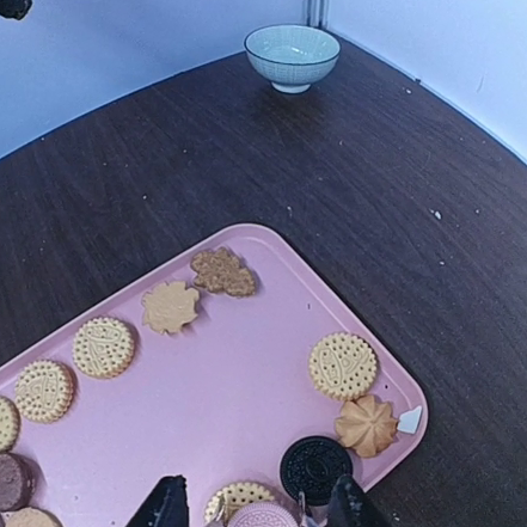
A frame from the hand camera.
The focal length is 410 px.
Before grasping the flower-shaped cookie at (366, 424), does the gripper need to go left? Yes or no?

no

what's the side-to-side gap from the fingers to the pink tray at (212, 400)
Round it. Tell me briefly.

0.03 m left or so.

Report the distance the pink tray at (212, 400) lies ahead of the fingertips along the gripper's heading. Round it. Tell me briefly.

About 0.15 m, forward only.

fingertips to the flower-shaped cookie at (366, 424), forward component along the approach axis only? Round it. Tell me briefly.

About 0.12 m, forward only.

